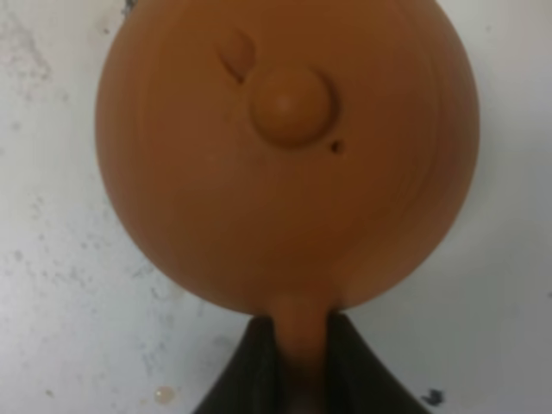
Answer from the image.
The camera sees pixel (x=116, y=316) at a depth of 172 mm.
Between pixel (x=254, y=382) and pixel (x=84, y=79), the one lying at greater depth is pixel (x=84, y=79).
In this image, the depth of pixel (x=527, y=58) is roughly 198 mm.
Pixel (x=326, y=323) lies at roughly 110 mm from the camera.
